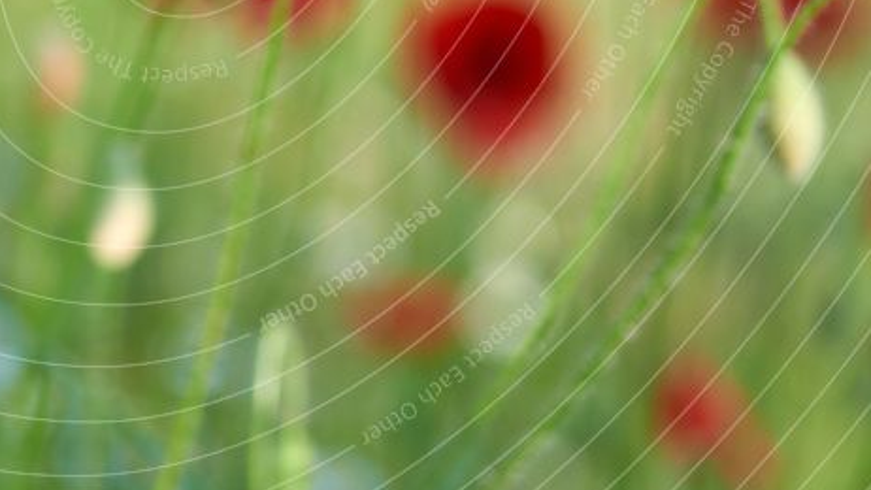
The green seed pod at pixel (x=796, y=119) is approximately 0.9 centimeters in width.
The real-world length of the green seed pod at pixel (x=796, y=119) comes to approximately 2.1 centimeters.
